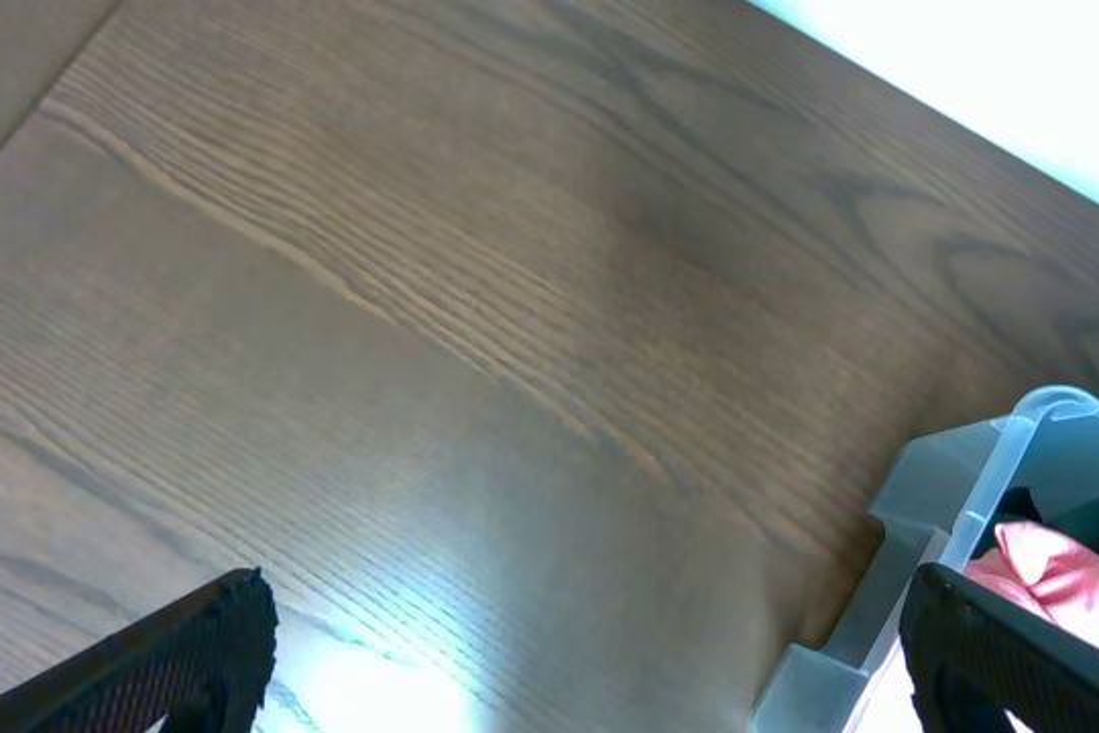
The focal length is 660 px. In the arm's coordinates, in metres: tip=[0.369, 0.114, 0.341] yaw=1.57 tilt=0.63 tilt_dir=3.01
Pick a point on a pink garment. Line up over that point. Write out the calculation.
Pink garment: pixel (1043, 571)
Going straight down, the gripper lands at: (519, 506)
Offset right in the picture ≈ 0.262 m
Offset up in the picture ≈ -0.027 m
Picture right, in the arm's axes = (cos(yaw), sin(yaw)) = (cos(1.57), sin(1.57)) = (0.001, 1.000)
Picture up, in the arm's axes = (-sin(yaw), cos(yaw)) = (-1.000, 0.001)
Move = offset right × picture right + offset up × picture up = 0.262 × (0.001, 1.000) + (-0.027) × (-1.000, 0.001) = (0.027, 0.262) m
New position = tip + move = (0.369, 0.114) + (0.027, 0.262) = (0.396, 0.376) m
Length of the move = √(0.027² + 0.262²) = 0.263 m
Lined up already (within 0.02 m)? 0.263 ≥ 0.02, so no
